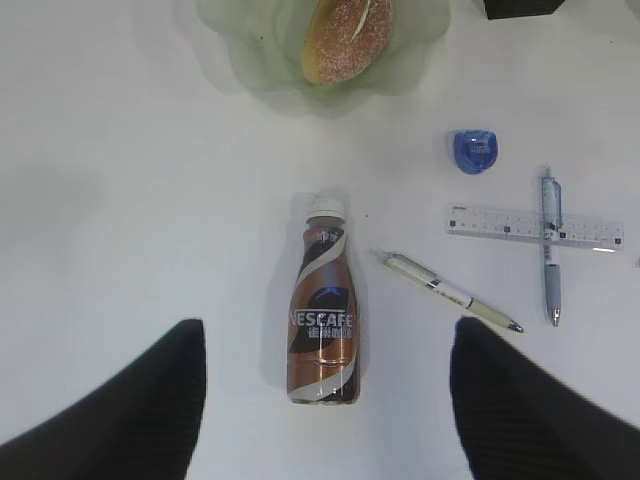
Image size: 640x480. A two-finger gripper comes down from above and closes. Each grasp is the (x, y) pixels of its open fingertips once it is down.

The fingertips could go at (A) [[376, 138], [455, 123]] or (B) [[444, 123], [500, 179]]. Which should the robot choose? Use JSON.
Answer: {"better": "B", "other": "misses"}

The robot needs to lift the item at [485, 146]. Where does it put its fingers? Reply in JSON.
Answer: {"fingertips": [[445, 152], [502, 153]]}

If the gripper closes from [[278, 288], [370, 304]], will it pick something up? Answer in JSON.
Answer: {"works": true}

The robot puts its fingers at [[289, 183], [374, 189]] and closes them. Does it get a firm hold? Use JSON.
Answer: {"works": false, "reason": "misses"}

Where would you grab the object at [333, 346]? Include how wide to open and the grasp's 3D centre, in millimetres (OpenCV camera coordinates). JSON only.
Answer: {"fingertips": [[276, 294], [369, 295]], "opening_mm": 77, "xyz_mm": [2, 59, 406]}

